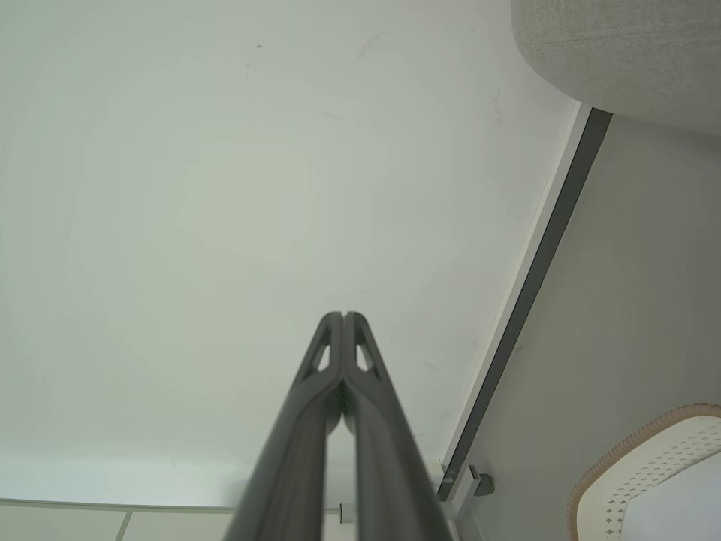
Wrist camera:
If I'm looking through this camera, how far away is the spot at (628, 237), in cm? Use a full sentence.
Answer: Along the camera's viewing axis, the spot at (628, 237) is 59.9 centimetres out.
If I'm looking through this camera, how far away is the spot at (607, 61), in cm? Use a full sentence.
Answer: Along the camera's viewing axis, the spot at (607, 61) is 26.1 centimetres out.
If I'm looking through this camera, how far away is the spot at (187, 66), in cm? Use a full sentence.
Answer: Along the camera's viewing axis, the spot at (187, 66) is 55.4 centimetres out.
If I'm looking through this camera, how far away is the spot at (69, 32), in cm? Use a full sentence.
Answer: Along the camera's viewing axis, the spot at (69, 32) is 51.6 centimetres out.
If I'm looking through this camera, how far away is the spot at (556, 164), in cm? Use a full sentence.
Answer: Along the camera's viewing axis, the spot at (556, 164) is 67.8 centimetres out.
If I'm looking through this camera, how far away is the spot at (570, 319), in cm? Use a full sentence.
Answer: Along the camera's viewing axis, the spot at (570, 319) is 70.8 centimetres out.
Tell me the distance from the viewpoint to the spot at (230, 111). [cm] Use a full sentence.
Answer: The z-distance from the camera to the spot at (230, 111) is 58.9 centimetres.
